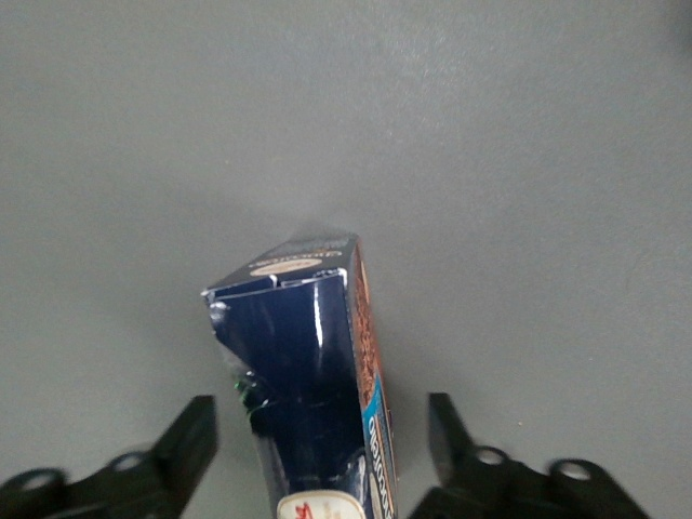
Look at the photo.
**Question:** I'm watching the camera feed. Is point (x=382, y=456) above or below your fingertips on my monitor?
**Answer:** Below.

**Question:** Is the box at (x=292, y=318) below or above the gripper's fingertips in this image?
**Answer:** Above.

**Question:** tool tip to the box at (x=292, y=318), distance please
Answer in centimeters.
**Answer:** Approximately 6.0 cm.

